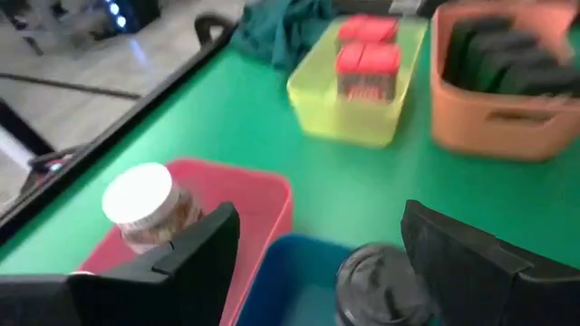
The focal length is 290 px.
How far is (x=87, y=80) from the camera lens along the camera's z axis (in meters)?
2.427

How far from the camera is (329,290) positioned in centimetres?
23.2

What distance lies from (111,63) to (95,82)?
0.298 m

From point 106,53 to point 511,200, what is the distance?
333.2 centimetres

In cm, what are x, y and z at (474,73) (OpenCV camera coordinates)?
(19.6, -9.9, 31.4)

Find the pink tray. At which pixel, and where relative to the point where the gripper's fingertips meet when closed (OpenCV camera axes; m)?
(261, 192), offset (-0.037, 0.004, 0.143)

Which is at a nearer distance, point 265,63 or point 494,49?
point 494,49

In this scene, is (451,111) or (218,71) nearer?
(451,111)

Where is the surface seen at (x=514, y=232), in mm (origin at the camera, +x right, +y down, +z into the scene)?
(187, 56, 245)

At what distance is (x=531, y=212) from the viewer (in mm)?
255

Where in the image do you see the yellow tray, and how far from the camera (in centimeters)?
[349, 126], 32.3 centimeters

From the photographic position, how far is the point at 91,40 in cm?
302.5

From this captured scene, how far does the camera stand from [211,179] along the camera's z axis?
26.6 centimetres

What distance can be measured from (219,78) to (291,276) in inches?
14.80

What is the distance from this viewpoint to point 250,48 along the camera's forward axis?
0.511 meters

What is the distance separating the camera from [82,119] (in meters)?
2.018

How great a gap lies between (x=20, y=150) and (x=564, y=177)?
1973mm

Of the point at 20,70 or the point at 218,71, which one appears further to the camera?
the point at 20,70

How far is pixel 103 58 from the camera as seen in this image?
2681 millimetres
